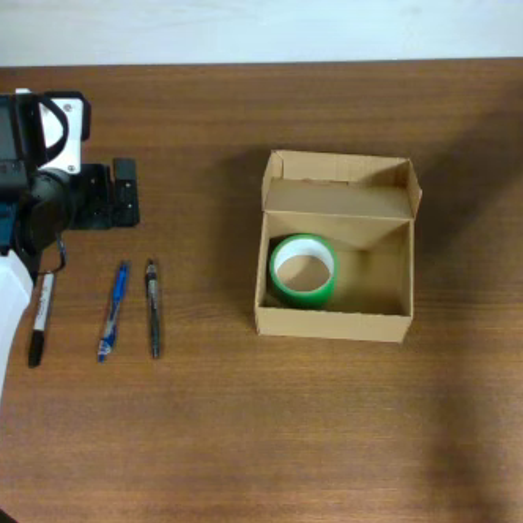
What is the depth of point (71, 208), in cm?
66.2
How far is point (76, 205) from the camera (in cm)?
67.3
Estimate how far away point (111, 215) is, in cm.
70.4
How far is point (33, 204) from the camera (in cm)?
54.4
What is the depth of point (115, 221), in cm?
72.1
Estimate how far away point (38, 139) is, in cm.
59.6
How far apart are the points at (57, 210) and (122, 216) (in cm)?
9.8
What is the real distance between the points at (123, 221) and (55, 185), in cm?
9.1
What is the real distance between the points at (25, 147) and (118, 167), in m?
0.135
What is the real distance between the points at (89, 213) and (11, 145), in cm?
14.4
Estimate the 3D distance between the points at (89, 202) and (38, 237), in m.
0.158
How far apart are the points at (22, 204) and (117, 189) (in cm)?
18.3
